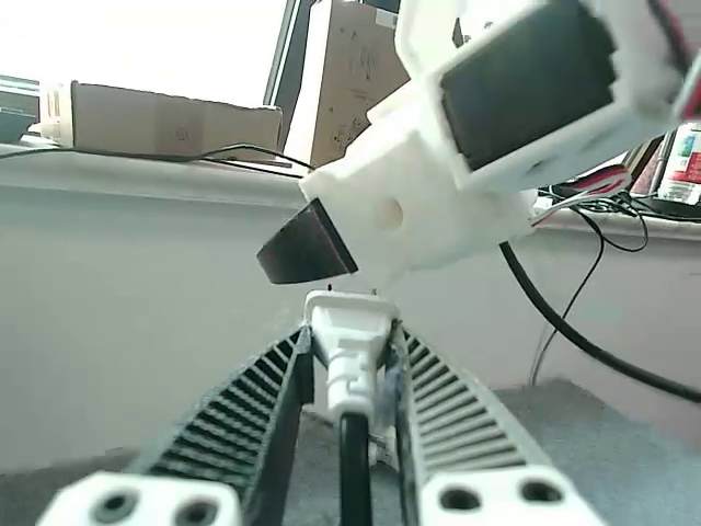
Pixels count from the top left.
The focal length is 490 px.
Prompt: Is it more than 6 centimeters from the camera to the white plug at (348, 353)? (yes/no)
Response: yes

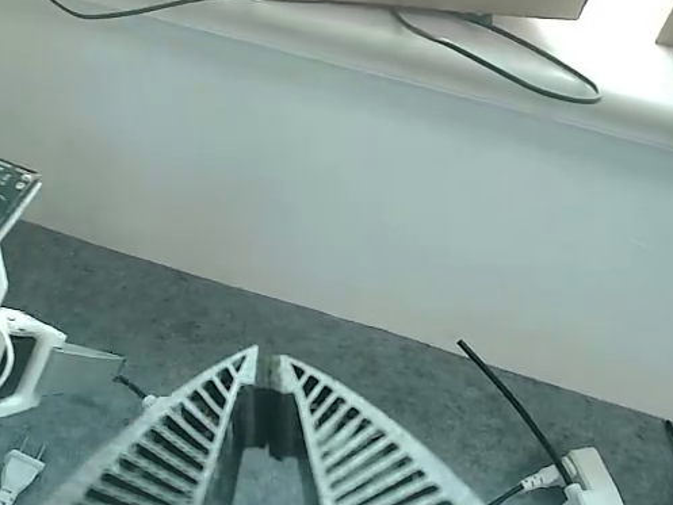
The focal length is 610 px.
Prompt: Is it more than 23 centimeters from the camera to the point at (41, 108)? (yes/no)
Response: yes

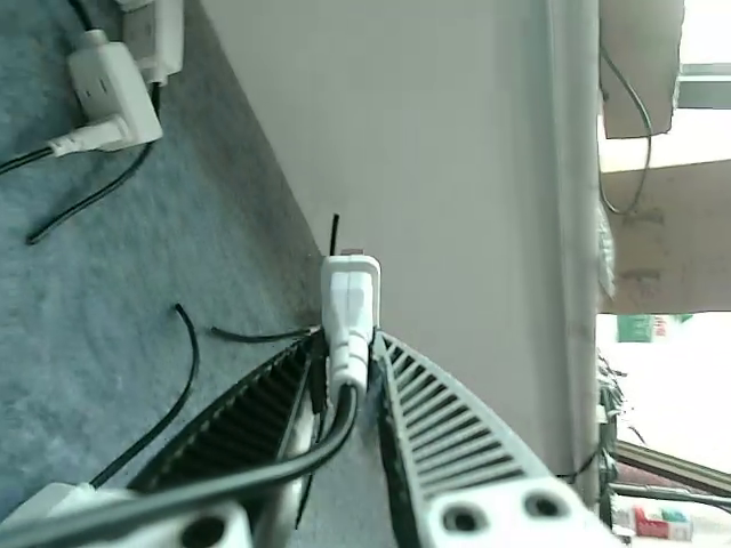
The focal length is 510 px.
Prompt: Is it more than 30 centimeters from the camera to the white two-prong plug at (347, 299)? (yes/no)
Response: no

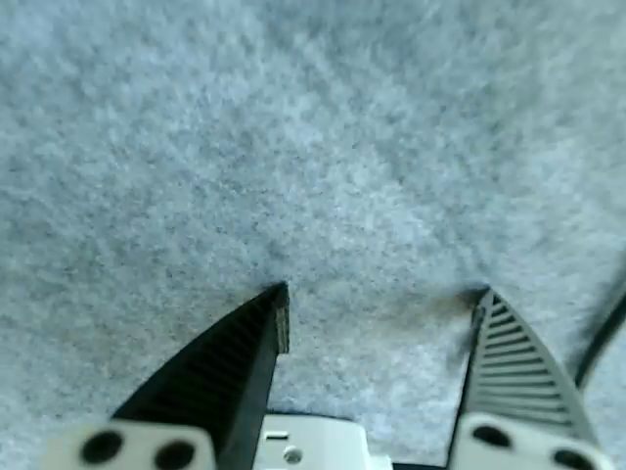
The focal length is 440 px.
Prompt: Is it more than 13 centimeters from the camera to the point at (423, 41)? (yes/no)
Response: no

